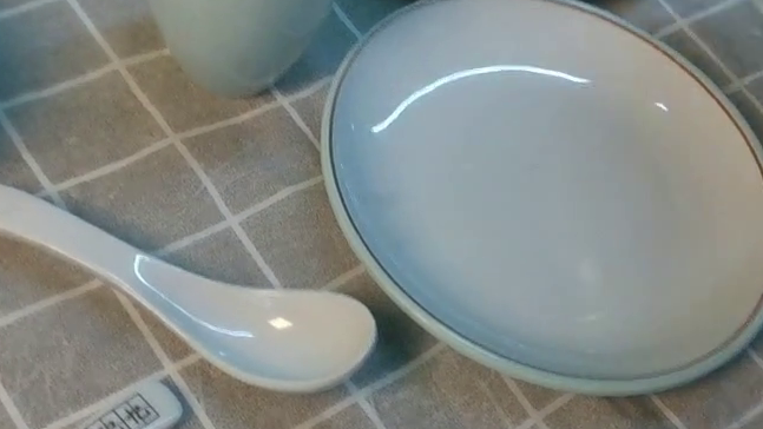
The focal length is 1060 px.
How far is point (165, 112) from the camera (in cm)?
39.9
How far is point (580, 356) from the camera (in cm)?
37.4
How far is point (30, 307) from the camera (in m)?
0.346
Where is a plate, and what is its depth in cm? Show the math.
Position in the image: (556, 198)
Opposite edges: (343, 64), (762, 322)
Span in pixels = sqrt((762 - 343)^2 + (322 - 64)^2) = 492 px
True span: about 18.3 cm
Depth = focal length * true span / span in pixels = 1060 * 18.3 / 492 = 39.4 cm
